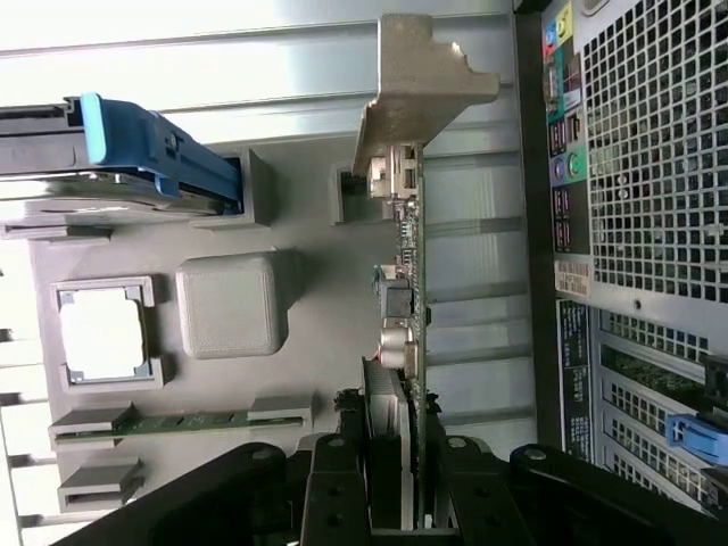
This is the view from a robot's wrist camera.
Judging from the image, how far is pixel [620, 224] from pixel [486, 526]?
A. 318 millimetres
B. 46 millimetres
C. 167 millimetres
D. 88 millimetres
C
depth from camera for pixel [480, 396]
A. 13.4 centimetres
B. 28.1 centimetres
B
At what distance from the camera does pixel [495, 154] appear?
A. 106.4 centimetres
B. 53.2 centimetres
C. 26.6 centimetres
C
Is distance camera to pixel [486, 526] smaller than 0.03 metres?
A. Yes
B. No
B
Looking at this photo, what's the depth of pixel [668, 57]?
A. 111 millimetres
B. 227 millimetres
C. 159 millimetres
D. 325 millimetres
C
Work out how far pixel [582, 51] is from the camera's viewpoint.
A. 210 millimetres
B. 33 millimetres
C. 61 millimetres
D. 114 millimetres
A
